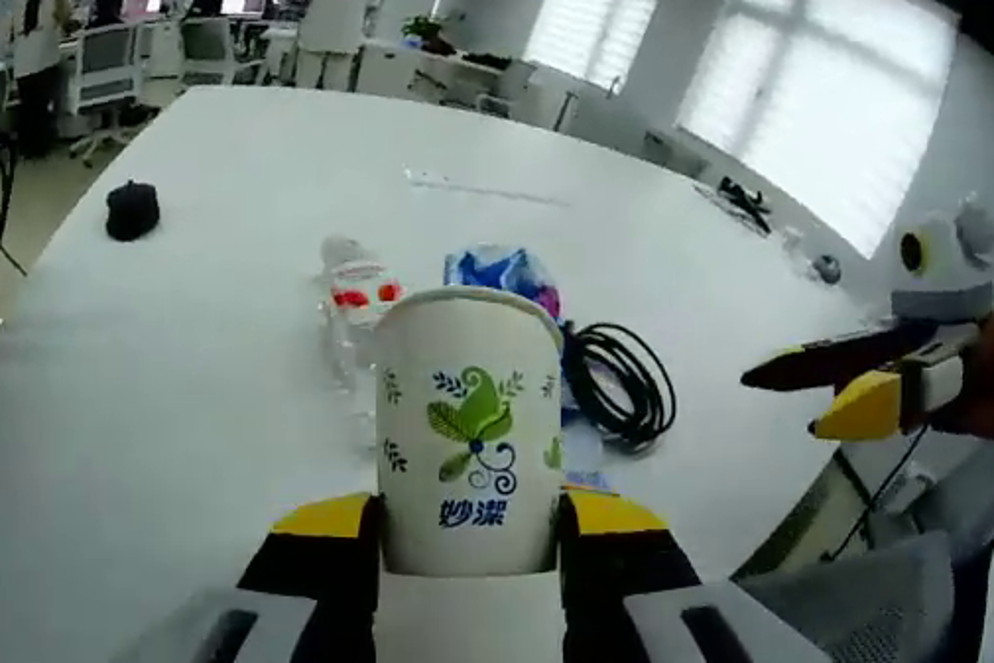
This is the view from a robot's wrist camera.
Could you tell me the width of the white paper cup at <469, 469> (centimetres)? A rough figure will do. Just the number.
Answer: 5
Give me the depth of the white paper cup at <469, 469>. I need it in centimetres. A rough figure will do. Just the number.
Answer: 10
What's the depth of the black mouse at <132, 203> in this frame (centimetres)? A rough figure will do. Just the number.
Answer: 29
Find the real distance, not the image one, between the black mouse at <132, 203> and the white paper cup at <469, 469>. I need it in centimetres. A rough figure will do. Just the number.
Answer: 41
